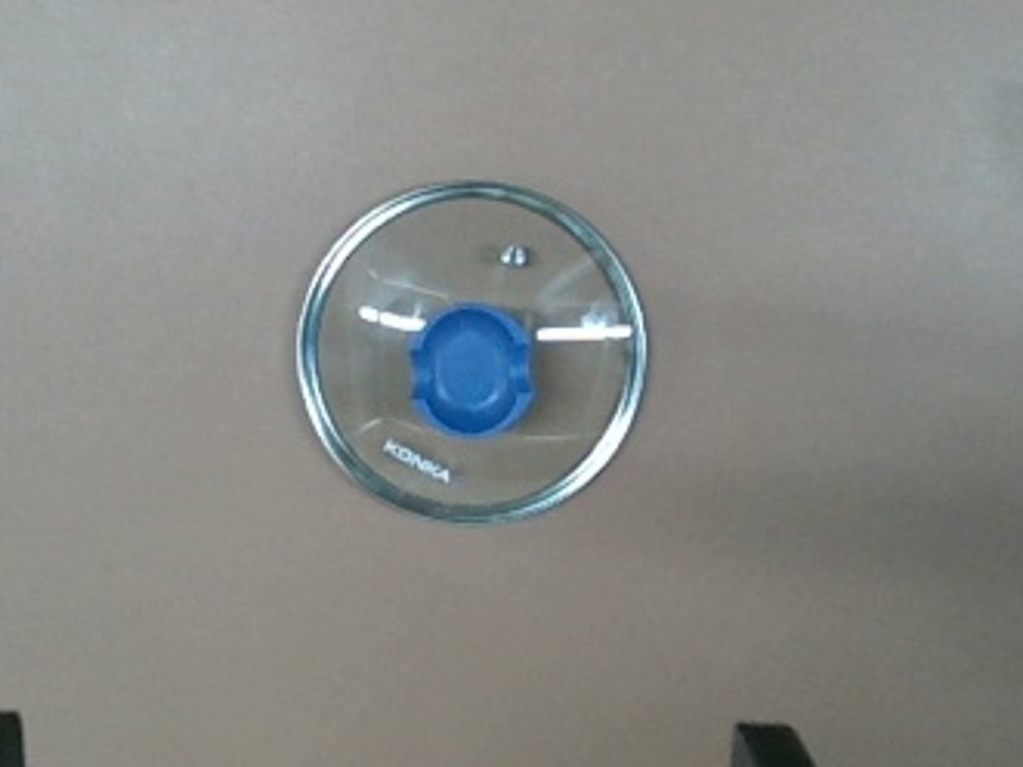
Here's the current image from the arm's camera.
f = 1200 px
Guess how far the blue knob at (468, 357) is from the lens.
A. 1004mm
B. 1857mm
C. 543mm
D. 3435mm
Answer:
C. 543mm
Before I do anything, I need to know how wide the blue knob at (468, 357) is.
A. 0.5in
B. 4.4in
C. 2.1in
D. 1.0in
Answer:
C. 2.1in
